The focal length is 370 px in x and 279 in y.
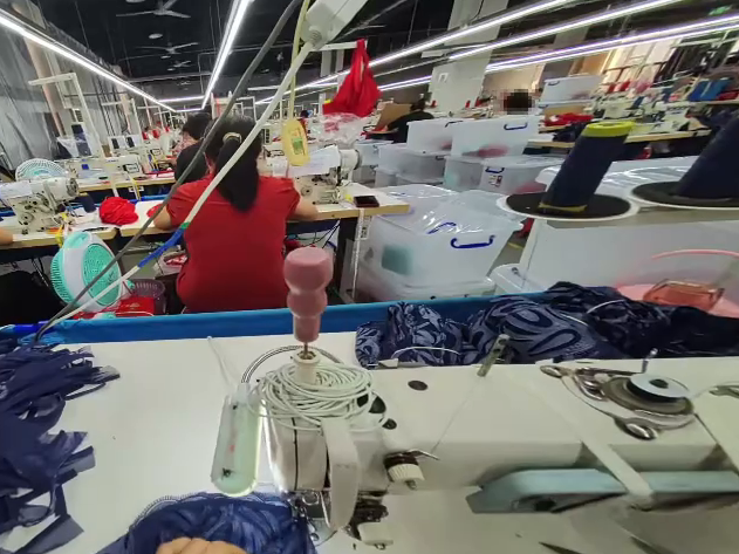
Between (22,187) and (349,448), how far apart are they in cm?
162.3

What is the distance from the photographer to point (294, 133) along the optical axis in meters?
0.409

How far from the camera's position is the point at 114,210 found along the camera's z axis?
4.018 feet

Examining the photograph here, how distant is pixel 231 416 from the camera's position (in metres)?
0.224

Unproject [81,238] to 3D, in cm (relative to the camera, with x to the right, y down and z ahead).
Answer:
(-86.1, -18.2, 94.7)

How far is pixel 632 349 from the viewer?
45.3 cm

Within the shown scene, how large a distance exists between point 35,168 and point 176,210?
37.56 inches

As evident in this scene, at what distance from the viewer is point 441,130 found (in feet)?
13.608

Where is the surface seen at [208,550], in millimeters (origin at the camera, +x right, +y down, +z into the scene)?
(-111, 281, 239)

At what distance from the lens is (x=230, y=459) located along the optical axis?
0.650 feet

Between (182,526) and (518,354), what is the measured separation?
1.307 feet

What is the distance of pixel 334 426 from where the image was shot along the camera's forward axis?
18.3 centimetres

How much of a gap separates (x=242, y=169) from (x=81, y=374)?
2.706ft

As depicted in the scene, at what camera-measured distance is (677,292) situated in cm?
53.1

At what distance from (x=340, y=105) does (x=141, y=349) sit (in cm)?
159.7

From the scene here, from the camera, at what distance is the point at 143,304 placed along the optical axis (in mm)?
1201

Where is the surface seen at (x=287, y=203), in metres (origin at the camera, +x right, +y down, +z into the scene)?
(-0.230, -0.287, 1.103)
